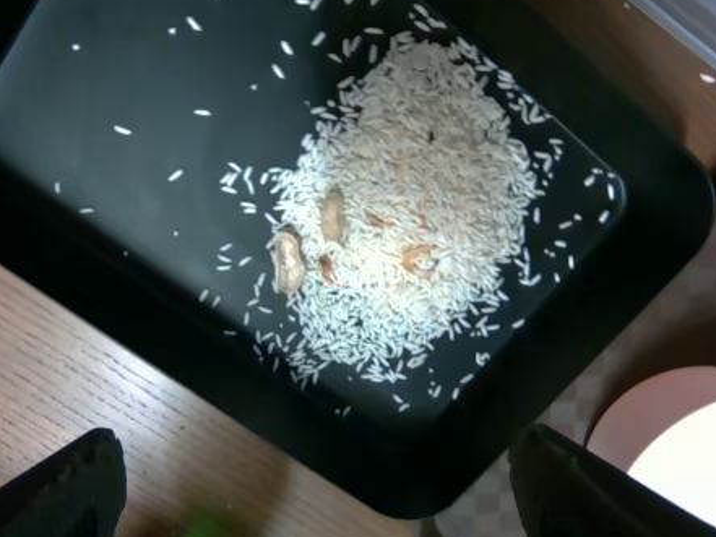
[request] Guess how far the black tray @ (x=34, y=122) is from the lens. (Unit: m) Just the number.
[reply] 0.21
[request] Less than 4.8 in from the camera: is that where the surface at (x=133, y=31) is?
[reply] No.
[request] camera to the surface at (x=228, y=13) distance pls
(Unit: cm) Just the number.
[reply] 20
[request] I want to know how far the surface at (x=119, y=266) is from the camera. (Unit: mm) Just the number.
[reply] 226
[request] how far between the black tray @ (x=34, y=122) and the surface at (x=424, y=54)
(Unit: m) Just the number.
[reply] 0.16
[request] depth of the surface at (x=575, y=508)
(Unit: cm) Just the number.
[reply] 8
